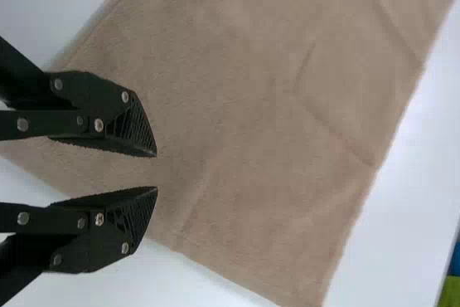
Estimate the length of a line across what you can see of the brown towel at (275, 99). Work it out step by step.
Physical size ≈ 34.5 cm
Edges: (93, 23), (388, 147)
Size in the image = √((388 − 93)² + (147 − 23)²) = 320 px
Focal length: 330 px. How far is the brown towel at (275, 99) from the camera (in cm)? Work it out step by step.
Depth = focal length × physical size ÷ size in the image = 330 × 34.5 ÷ 320 = 35.6 cm
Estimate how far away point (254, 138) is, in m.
0.32
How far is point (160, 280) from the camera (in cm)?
27.2
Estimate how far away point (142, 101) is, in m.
0.27
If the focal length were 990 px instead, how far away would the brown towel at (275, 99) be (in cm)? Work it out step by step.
Depth = focal length × physical size ÷ size in the image = 990 × 34.5 ÷ 320 = 106.7 cm
